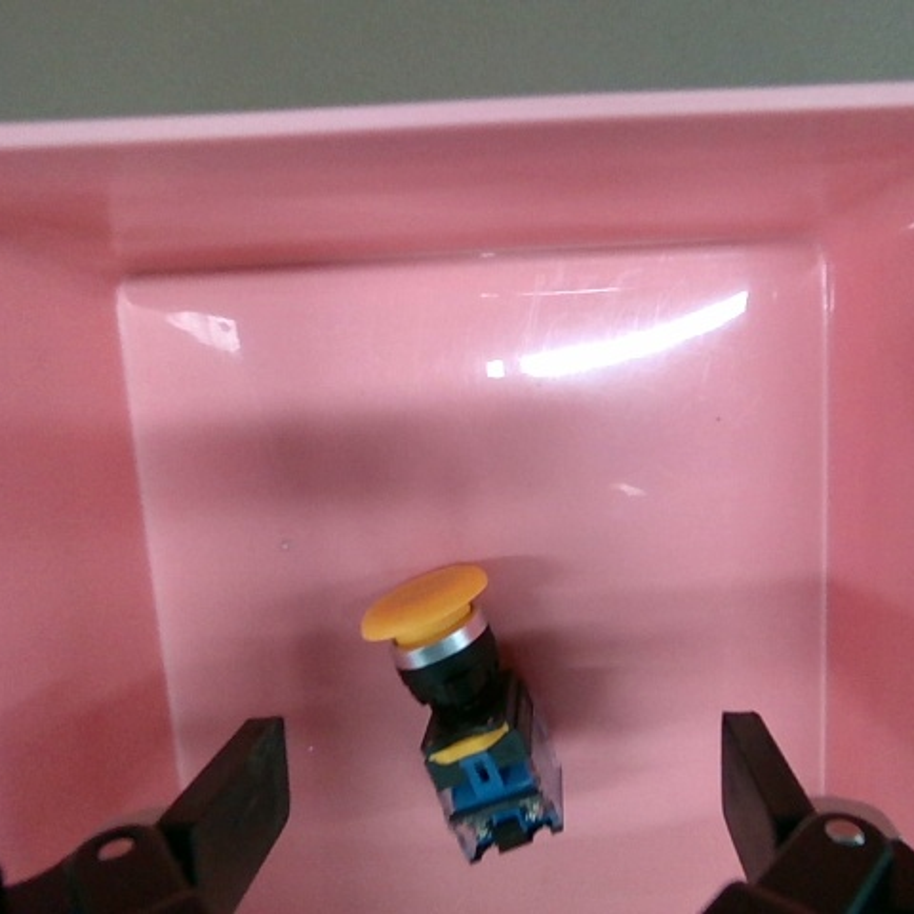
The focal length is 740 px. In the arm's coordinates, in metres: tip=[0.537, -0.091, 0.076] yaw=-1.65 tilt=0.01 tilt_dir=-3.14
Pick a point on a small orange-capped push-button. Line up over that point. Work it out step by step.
Small orange-capped push-button: pixel (427, 608)
Going straight down, the gripper lands at: (517, 613)
Error right in the image ~ -0.023 m
Error up in the image ~ 0.014 m
Image right, in the arm's axes = (cos(yaw), sin(yaw)) = (cos(-1.65), sin(-1.65)) = (-0.079, -0.997)
Image up, in the arm's axes = (-sin(yaw), cos(yaw)) = (0.997, -0.079)
Move = error right * image right + error up * image up = -0.023 * (-0.079, -0.997) + 0.014 * (0.997, -0.079) = (0.016, 0.022) m
Target = tip + move = (0.537, -0.091) + (0.016, 0.022) = (0.553, -0.069) m
Length of the move = sqrt(0.016**2 + 0.022**2) = 0.027 m
Lined up to begin with (within 0.02 m)? 0.027 >= 0.02, so no
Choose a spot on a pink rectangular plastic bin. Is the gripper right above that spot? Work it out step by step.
Pink rectangular plastic bin: pixel (724, 366)
Going straight down, the gripper lands at: (517, 613)
Error right in the image ~ 0.065 m
Error up in the image ~ 0.079 m
Image right, in the arm's axes = (cos(yaw), sin(yaw)) = (cos(-1.65), sin(-1.65)) = (-0.079, -0.997)
Image up, in the arm's axes = (-sin(yaw), cos(yaw)) = (0.997, -0.079)
Move = error right * image right + error up * image up = 0.065 * (-0.079, -0.997) + 0.079 * (0.997, -0.079) = (0.074, -0.071) m
Target = tip + move = (0.537, -0.091) + (0.074, -0.071) = (0.611, -0.162) m
Length of the move = sqrt(0.074**2 + (-0.071)**2) = 0.103 m
Lined up (within 0.02 m)? 0.103 >= 0.02, so no
